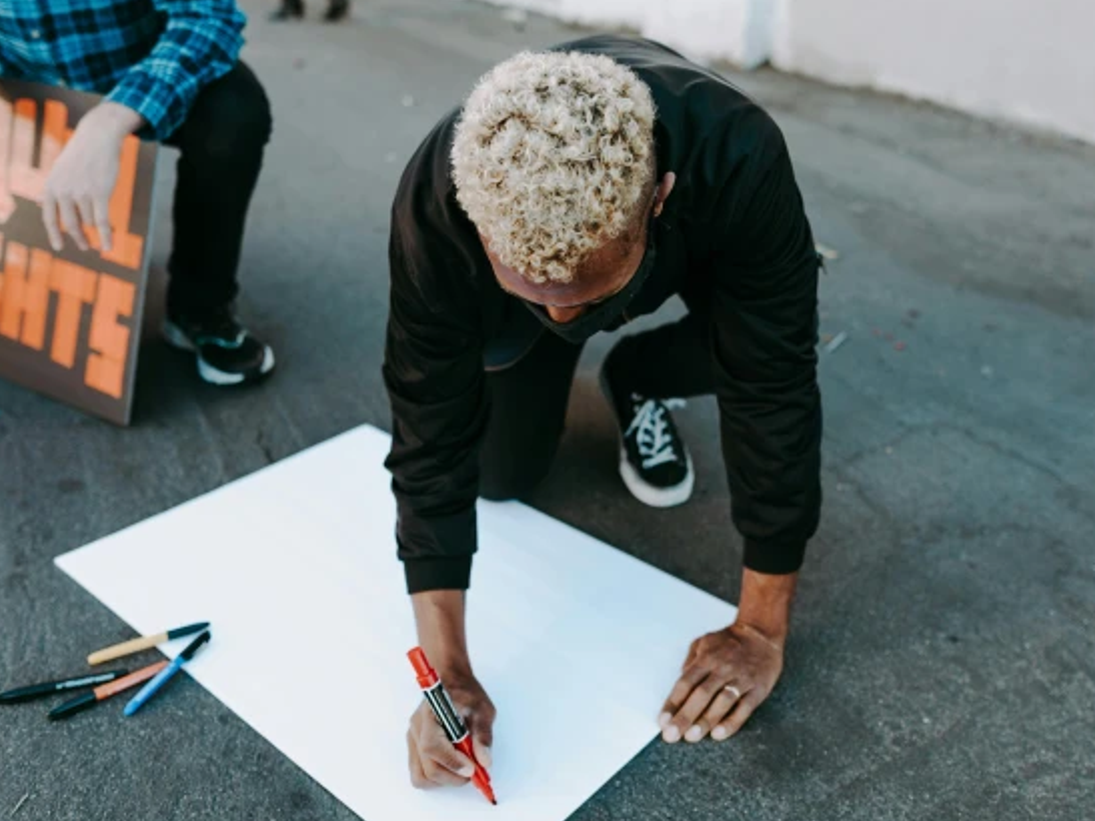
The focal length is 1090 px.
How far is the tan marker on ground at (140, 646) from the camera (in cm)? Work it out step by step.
Edges: (86, 661), (209, 622)
Actual size ≈ 18.4 cm
Apparent size = √((209 − 86)² + (661 − 622)²) = 129 px
Distance = focal length × actual size / apparent size = 1090 × 18.4 / 129 = 155.5 cm
